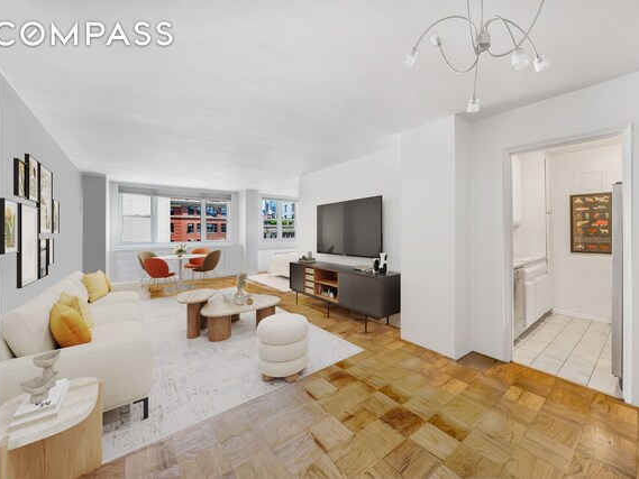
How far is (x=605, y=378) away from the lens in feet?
7.57

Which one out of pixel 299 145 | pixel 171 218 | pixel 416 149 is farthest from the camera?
pixel 171 218

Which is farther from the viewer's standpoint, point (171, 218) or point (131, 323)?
point (171, 218)

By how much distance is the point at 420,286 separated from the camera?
306 cm

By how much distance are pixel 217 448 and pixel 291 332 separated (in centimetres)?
93

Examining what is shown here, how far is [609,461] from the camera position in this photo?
59.1 inches

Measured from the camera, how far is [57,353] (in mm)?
1505

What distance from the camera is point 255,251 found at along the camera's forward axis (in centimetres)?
822

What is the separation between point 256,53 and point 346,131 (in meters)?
1.62

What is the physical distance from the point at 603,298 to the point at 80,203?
350 inches

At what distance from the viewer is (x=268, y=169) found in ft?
17.5

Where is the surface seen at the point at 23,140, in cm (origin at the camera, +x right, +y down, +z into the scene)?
(-262, -88, 251)

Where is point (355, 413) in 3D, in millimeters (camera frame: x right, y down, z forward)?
(273, 1278, 1968)

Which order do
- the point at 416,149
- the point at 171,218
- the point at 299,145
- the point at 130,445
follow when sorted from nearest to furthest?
the point at 130,445 < the point at 416,149 < the point at 299,145 < the point at 171,218

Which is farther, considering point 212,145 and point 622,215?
point 212,145

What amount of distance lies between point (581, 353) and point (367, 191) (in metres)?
3.22

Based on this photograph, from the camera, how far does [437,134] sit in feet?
9.40

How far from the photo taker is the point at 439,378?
7.87 feet

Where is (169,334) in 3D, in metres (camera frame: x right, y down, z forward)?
(-1.90, 1.22, 3.53)

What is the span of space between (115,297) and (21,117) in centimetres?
211

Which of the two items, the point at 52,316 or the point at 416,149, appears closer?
the point at 52,316

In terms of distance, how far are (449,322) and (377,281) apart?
91cm

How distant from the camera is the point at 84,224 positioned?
18.1ft
